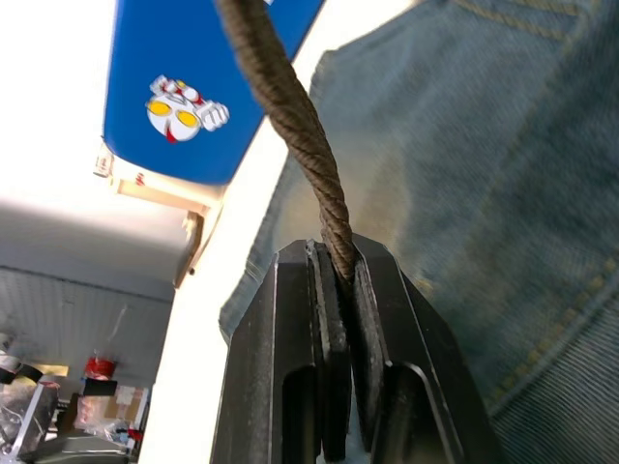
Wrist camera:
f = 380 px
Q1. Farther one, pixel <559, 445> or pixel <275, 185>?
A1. Pixel <275, 185>

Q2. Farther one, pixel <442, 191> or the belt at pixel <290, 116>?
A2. Pixel <442, 191>

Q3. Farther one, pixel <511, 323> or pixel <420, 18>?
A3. Pixel <420, 18>

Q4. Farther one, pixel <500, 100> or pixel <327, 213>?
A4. Pixel <500, 100>

